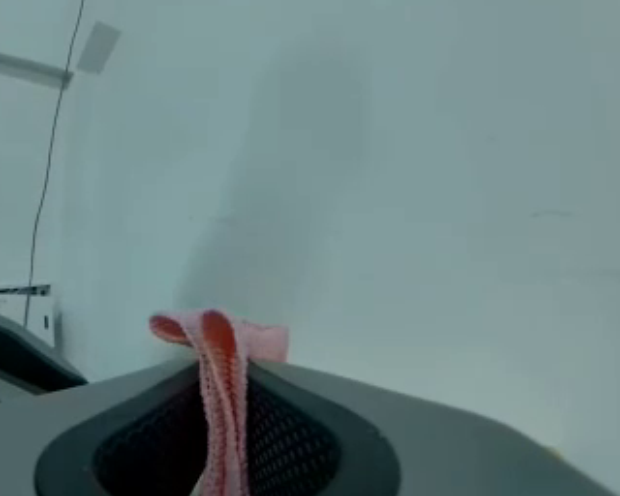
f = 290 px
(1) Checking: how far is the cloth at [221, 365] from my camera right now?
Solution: 3.4 inches
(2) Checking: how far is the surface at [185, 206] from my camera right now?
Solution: 23.4 inches
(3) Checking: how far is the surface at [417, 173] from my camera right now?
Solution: 16.2 inches
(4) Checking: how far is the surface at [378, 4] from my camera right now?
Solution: 15.6 inches
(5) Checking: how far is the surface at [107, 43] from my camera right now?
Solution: 27.3 inches
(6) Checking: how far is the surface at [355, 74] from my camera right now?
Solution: 16.9 inches
